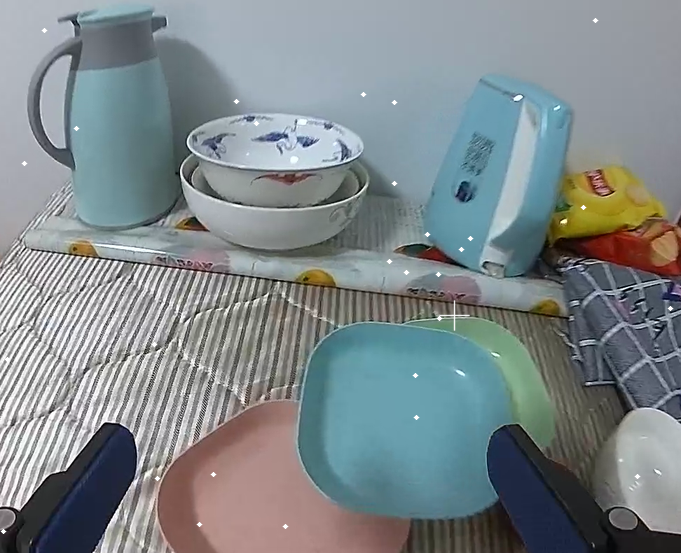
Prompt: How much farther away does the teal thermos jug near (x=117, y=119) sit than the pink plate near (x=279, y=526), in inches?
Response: 4.9

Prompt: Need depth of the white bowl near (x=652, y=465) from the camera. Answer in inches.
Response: 10.9

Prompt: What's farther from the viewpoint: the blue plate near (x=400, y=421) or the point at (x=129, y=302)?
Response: point at (x=129, y=302)

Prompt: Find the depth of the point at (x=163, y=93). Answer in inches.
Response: 15.8

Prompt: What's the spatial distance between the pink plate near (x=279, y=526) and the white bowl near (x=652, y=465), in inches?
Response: 12.5

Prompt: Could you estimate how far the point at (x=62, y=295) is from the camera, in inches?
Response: 14.1

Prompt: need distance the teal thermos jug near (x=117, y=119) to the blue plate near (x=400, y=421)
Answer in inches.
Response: 14.8

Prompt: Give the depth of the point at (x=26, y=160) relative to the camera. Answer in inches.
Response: 20.1

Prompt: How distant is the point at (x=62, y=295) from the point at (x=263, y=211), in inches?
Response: 8.6

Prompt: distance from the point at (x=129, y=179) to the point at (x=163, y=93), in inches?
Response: 3.9

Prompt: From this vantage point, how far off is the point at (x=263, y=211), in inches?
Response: 14.0

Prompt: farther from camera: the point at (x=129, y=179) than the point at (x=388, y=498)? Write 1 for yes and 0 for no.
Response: 1

